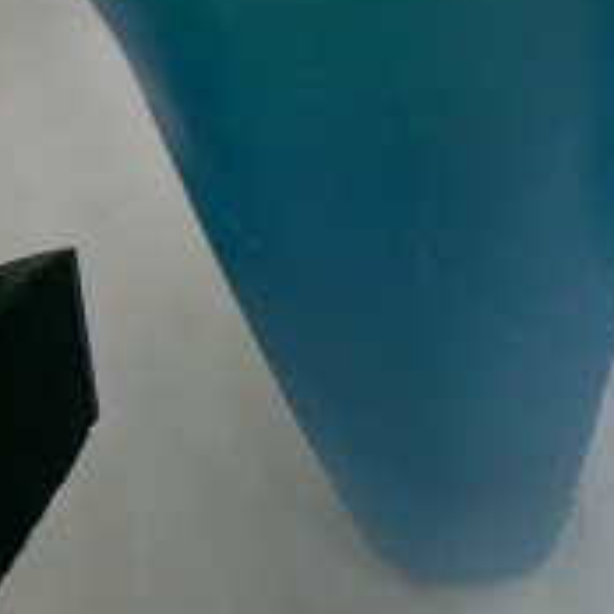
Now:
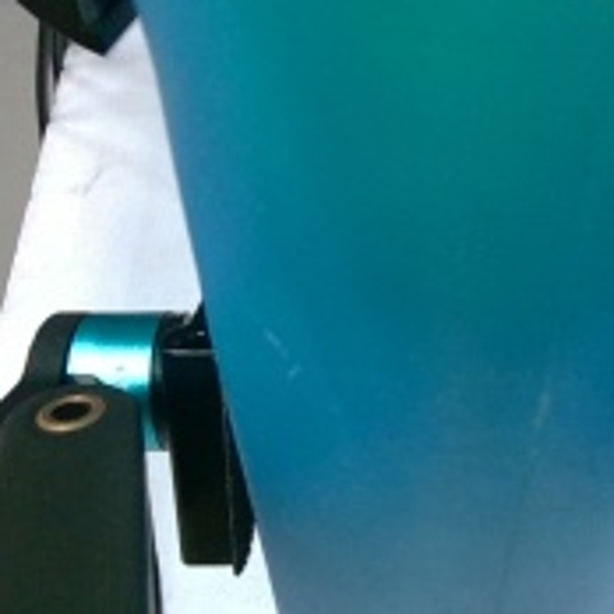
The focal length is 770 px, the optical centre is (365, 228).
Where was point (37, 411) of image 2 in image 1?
on the gripper
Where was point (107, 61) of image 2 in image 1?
out of view
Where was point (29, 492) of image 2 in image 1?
on the gripper
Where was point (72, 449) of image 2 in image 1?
on the gripper
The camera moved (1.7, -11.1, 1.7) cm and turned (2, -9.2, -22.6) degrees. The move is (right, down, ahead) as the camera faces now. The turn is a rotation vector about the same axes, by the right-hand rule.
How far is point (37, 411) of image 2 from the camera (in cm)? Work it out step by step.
Same point in image 1: it moves with the camera, so can't triangulate
Depth by eye ~ 7.0 cm
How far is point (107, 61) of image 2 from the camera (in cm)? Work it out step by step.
Same point in image 1: out of view, so can't triangulate
Depth by eye ~ 34.6 cm
